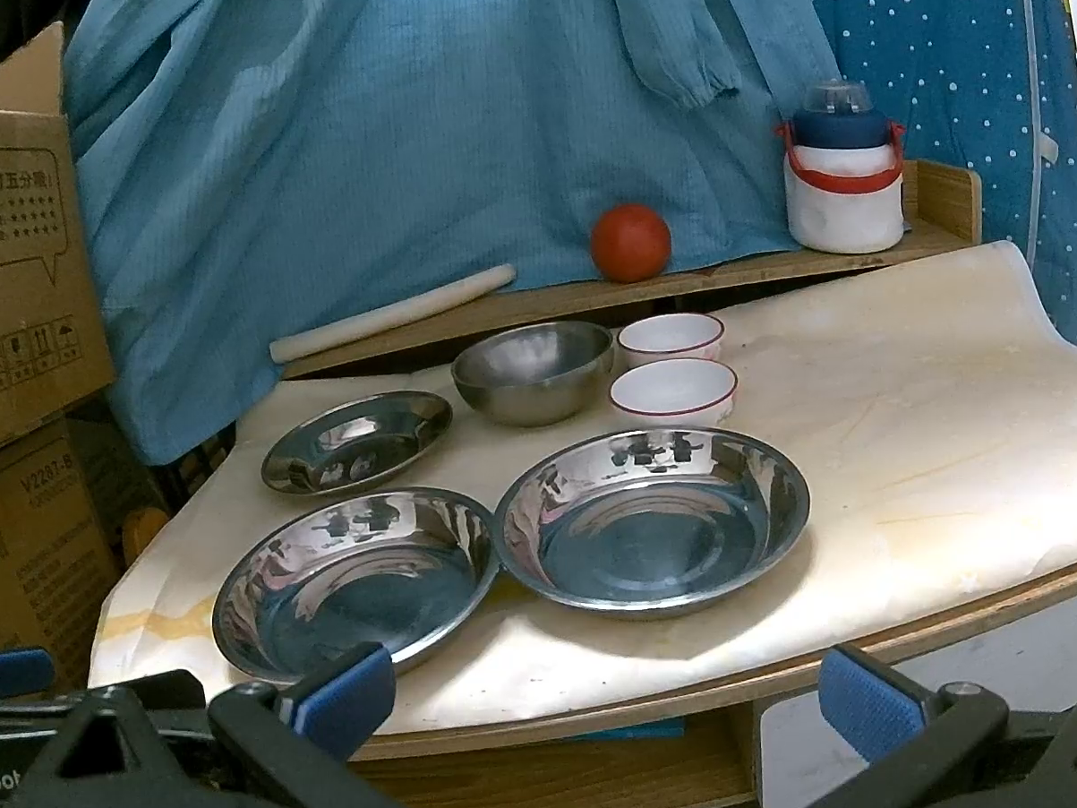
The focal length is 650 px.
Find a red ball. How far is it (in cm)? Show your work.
Position in the image: (631, 244)
Opposite edges: (591, 252), (670, 233)
Apparent span = sqrt((670 - 591)**2 + (252 - 233)**2) = 81 px
Actual span ~ 7.3 cm
Distance = focal length * actual span / apparent span = 650 * 7.3 / 81 = 58.6 cm
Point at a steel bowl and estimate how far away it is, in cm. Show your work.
Position in the image: (651, 523)
Opposite edges: (496, 522), (806, 522)
Apparent span = 806 - 496 = 310 px
Actual span ~ 16.3 cm
Distance = focal length * actual span / apparent span = 650 * 16.3 / 310 = 34.2 cm
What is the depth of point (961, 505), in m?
0.328
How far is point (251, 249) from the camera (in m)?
0.493
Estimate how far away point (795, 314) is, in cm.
58.8
